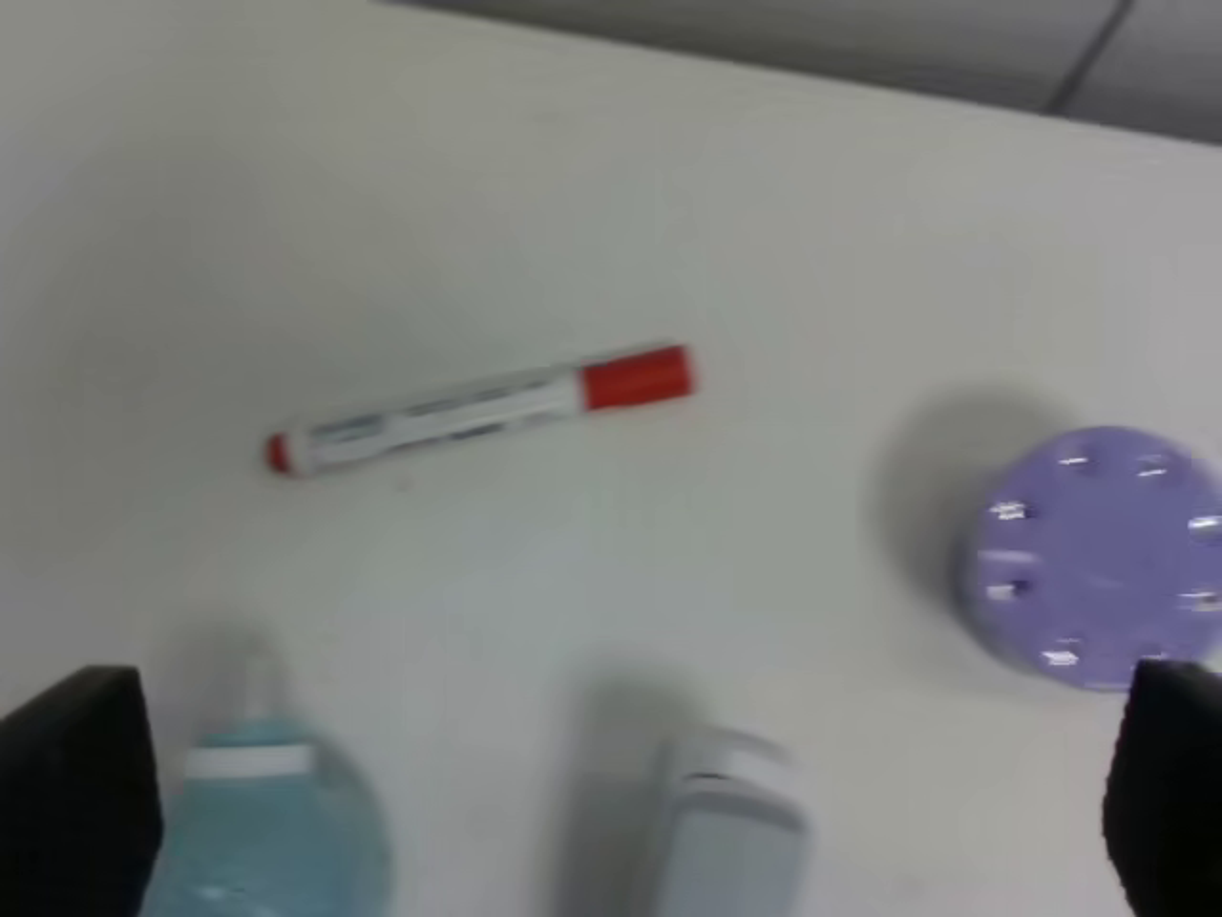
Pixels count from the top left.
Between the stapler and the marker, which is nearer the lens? The stapler
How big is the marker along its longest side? About 0.140 meters
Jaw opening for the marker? About 0.017 meters
